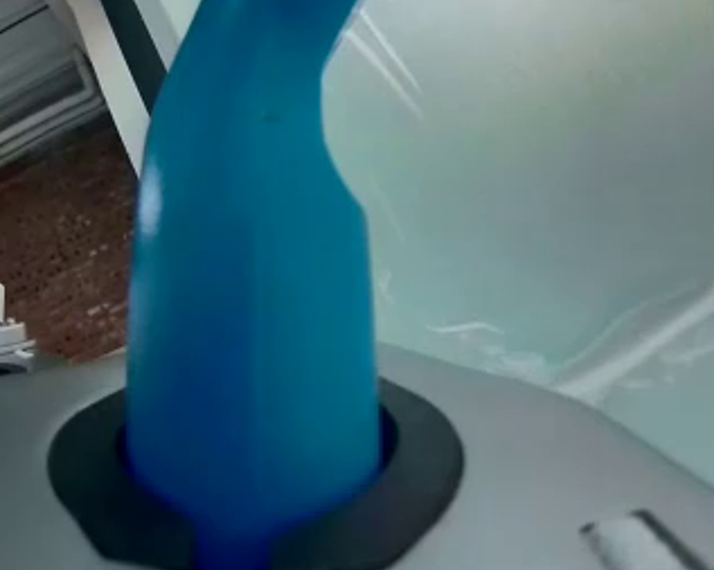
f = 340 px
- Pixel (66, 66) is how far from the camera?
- Depth: 1490 mm.
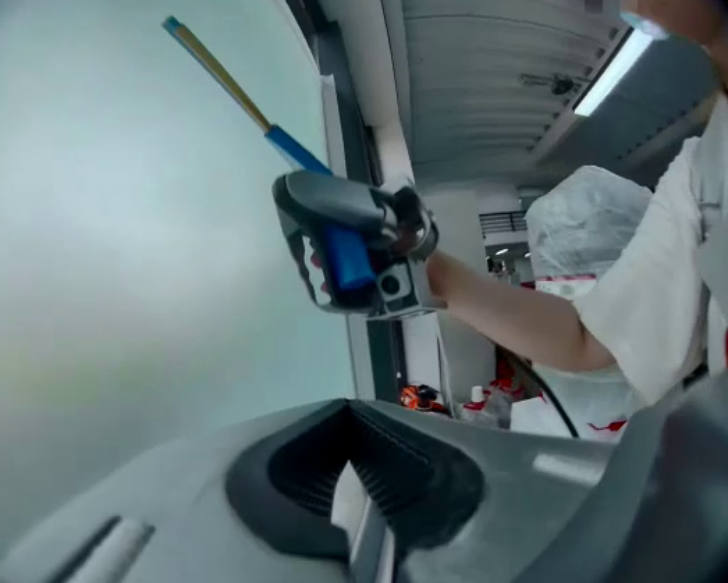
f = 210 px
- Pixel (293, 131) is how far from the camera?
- Depth: 376 mm.
